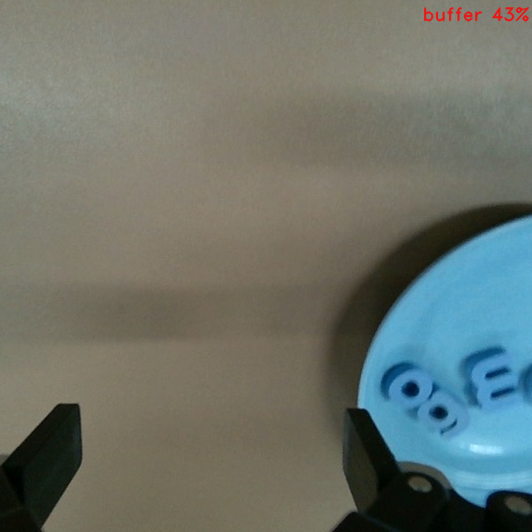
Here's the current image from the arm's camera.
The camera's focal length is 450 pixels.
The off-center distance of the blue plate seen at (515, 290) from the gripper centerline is 16.3 centimeters to the right.
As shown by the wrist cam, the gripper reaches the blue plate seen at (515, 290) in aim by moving up.
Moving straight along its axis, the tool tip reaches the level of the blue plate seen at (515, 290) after 8.8 centimeters.
